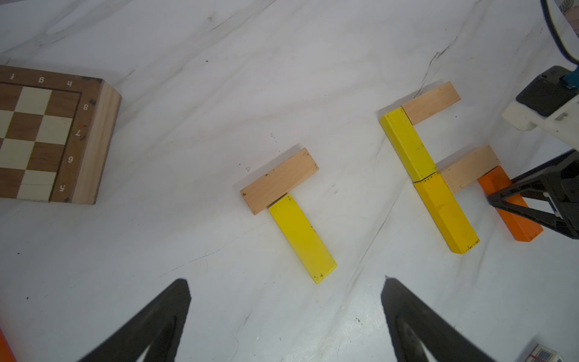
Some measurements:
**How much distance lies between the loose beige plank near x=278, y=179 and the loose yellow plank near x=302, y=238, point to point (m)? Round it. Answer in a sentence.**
The direct distance between the loose beige plank near x=278, y=179 and the loose yellow plank near x=302, y=238 works out to 0.06 metres.

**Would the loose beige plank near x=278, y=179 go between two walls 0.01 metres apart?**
no

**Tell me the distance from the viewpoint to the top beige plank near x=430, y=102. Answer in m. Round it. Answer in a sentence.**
Relative to the camera, the top beige plank near x=430, y=102 sits at a depth of 0.27 metres.

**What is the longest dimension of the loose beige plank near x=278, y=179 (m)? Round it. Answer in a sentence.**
The object referred to as the loose beige plank near x=278, y=179 is roughly 0.09 metres long.

